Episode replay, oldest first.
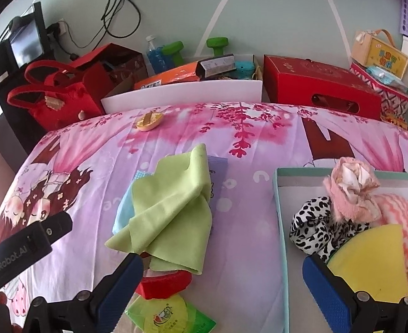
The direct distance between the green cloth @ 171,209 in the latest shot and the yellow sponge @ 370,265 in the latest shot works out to 17.0 cm.
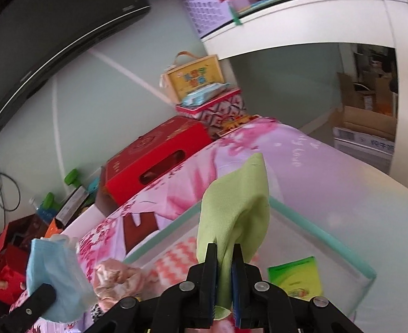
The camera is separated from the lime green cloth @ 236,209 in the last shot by 10.8 cm.
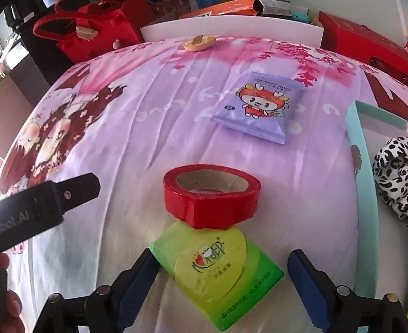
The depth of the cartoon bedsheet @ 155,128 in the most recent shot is 18.3 cm.
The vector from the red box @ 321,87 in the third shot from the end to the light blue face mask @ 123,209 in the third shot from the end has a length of 49.5 cm.
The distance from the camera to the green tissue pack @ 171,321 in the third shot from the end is 10.9 cm.
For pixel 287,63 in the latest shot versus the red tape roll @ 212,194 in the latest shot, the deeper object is pixel 287,63 in the latest shot.
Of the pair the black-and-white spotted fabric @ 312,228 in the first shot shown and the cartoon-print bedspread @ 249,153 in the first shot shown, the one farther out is the cartoon-print bedspread.
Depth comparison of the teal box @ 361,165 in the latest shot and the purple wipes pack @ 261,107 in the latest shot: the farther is the purple wipes pack.
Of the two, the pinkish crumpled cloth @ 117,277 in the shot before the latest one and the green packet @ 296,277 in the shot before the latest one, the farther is the pinkish crumpled cloth.
